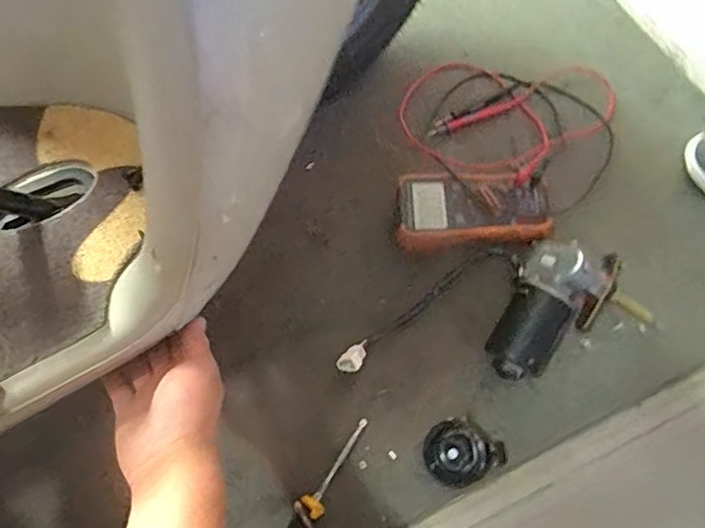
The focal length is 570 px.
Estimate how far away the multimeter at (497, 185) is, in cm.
70.2
